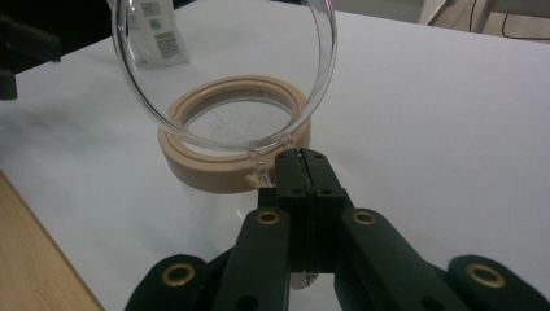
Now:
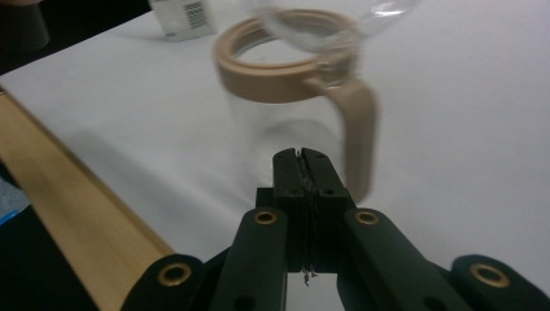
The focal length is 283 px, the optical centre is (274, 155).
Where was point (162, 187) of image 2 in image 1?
[116, 242]
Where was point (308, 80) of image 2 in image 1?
[245, 177]
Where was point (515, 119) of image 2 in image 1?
[466, 180]
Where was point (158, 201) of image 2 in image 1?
[111, 259]
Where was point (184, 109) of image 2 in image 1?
[148, 150]
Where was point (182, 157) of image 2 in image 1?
[140, 207]
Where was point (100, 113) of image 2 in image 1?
[61, 150]
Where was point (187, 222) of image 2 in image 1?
hidden
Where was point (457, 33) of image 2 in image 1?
[422, 77]
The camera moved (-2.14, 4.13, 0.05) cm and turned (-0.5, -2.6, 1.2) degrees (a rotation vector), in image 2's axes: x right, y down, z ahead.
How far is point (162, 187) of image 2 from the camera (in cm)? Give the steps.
Same point in image 1: (116, 242)
Lens distortion: small
Corrected for the turn = (116, 242) rotated by (0.5, 2.6, -1.2) degrees = (135, 240)
Disparity in y = 240 − 187 = 53 px
Pixels from centre = 240 − 155 = 85 px
Depth = (focal length × move down − pixels from centre × move ahead) ÷ disparity = (283 × 4.13 − 85 × 0.05) ÷ 53 = (1168.79 − 4.25) ÷ 53 = 1164.54 ÷ 53 = 22.0 cm
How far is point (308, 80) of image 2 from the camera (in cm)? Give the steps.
Same point in image 1: (245, 177)
Lens distortion: small
Corrected for the turn = (245, 177) rotated by (0.5, 2.6, -1.2) degrees = (258, 175)
Disparity in y = 175 − 80 = 95 px
Pixels from centre = 175 − 155 = 20 px
Depth = (focal length × move down − pixels from centre × move ahead) ÷ disparity = (283 × 4.13 − 20 × 0.05) ÷ 95 = (1168.79 − 1) ÷ 95 = 1167.79 ÷ 95 = 12.3 cm
